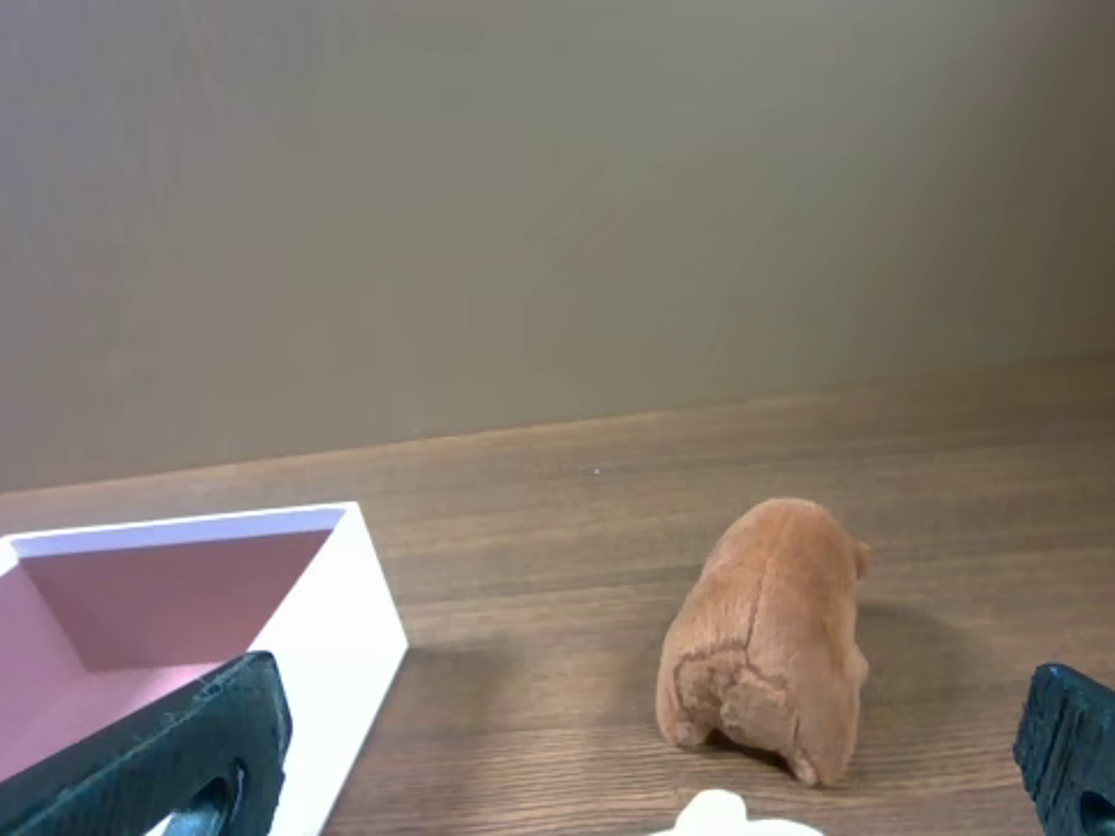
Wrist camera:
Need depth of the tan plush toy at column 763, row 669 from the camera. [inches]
10.8 inches
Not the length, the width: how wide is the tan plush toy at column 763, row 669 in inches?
3.1 inches
